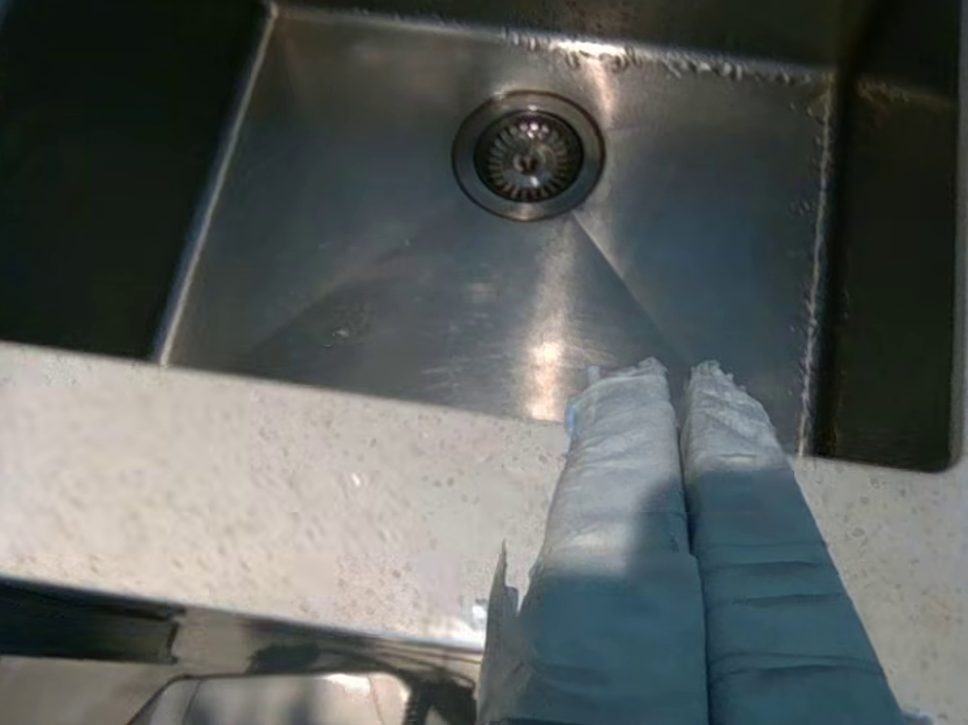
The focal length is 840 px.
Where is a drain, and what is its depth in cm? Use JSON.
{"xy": [529, 143], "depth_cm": 66.1}
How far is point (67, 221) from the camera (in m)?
0.51
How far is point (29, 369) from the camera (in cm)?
36.8
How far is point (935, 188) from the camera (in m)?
0.43
